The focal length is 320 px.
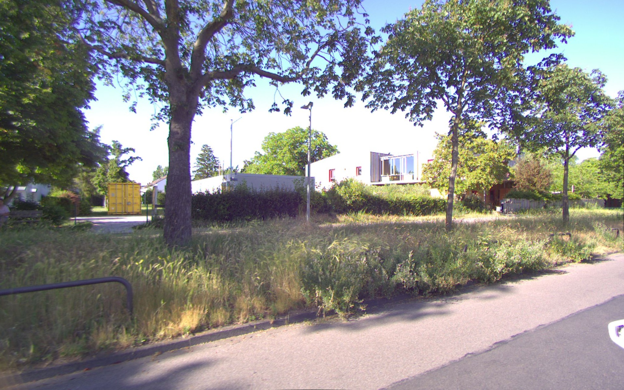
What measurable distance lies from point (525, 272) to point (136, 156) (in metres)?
53.5

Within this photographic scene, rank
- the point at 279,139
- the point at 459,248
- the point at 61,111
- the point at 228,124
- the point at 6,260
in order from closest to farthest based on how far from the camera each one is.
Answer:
the point at 6,260 → the point at 459,248 → the point at 61,111 → the point at 228,124 → the point at 279,139

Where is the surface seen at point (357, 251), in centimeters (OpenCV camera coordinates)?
(73, 89, 548)

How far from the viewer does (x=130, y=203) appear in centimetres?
2741

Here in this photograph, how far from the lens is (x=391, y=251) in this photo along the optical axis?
5.62 metres

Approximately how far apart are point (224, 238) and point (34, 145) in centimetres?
1181

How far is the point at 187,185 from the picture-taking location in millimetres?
6337

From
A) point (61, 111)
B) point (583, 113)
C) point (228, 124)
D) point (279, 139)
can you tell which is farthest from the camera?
point (279, 139)

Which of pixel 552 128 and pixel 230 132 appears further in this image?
pixel 230 132

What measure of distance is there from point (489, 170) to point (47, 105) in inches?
1105

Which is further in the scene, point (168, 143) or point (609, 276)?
point (609, 276)

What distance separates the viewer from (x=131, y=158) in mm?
47615

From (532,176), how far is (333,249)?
35.3m

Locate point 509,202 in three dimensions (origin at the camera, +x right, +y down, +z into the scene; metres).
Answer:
(18.40, 0.50, 30.21)

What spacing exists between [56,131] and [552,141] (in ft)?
68.1

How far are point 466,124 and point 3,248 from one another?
13.4m

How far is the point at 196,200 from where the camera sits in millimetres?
15008

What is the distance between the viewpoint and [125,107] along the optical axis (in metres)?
8.79

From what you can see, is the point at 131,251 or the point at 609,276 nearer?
the point at 131,251

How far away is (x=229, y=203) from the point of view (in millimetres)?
15882

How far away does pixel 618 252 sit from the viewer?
9.75m

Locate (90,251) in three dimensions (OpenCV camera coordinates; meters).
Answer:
(-3.67, 0.85, 5.24)

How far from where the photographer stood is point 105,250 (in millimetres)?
4728
